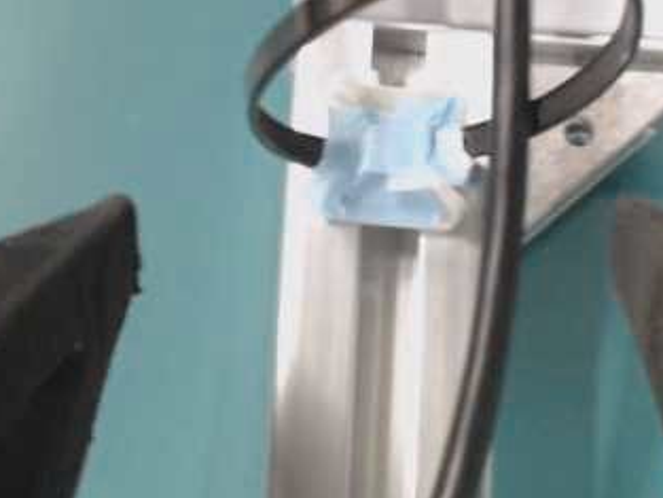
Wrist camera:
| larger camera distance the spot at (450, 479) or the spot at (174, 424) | the spot at (174, 424) |
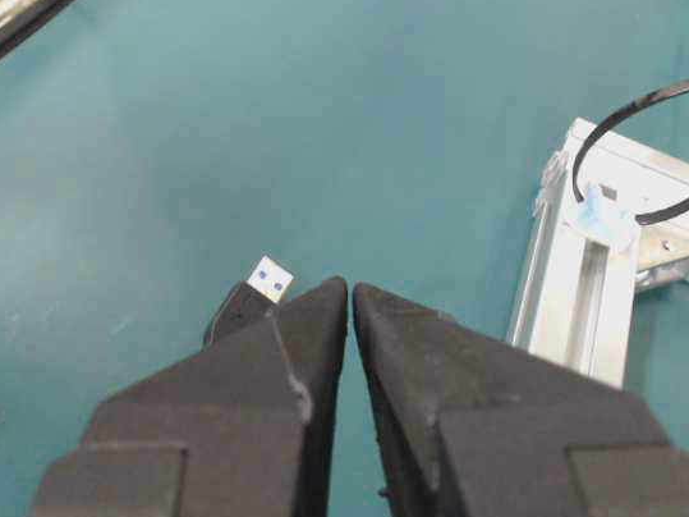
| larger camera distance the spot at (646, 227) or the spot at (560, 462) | the spot at (646, 227) |
